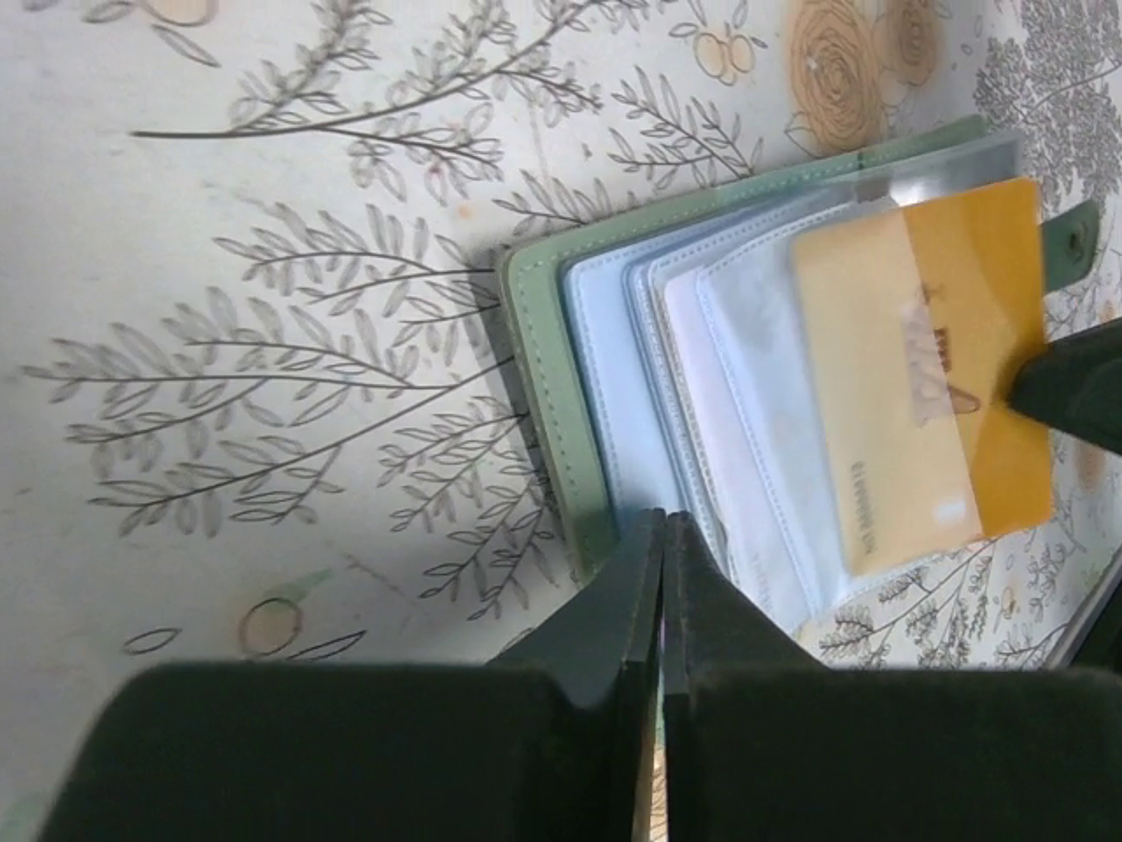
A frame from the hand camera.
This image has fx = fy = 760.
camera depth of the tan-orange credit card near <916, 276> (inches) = 6.3
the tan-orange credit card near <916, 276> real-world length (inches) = 3.1
